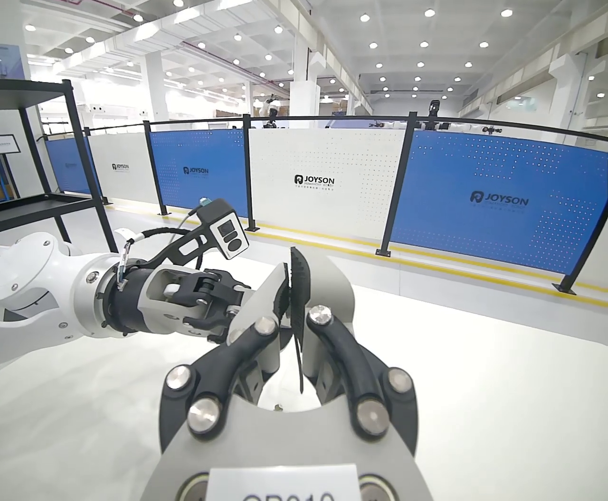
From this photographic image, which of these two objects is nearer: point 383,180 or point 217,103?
point 383,180

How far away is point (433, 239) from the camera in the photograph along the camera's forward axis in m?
2.00

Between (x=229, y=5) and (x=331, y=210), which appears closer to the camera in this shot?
(x=331, y=210)

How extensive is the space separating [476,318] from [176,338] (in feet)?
1.98

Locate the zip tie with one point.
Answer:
(299,353)

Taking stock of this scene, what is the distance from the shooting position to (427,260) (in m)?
2.05

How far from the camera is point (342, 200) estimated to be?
88.05 inches

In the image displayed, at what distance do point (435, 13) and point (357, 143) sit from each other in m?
3.68

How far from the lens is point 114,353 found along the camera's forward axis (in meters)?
0.38

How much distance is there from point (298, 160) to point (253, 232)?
3.376 feet

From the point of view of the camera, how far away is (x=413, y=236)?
2058 millimetres

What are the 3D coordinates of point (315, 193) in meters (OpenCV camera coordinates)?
(0.219, -0.576, 2.330)

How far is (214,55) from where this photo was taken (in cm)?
482.6

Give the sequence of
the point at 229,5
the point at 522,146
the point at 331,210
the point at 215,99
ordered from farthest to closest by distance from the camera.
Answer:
the point at 215,99 > the point at 229,5 > the point at 331,210 > the point at 522,146

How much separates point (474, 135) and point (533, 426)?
2.00 metres

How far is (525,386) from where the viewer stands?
32.9 cm

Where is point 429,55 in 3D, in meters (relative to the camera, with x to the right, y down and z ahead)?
(2.983, -4.281, 4.598)

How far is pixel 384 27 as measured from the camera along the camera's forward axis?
12.693 ft
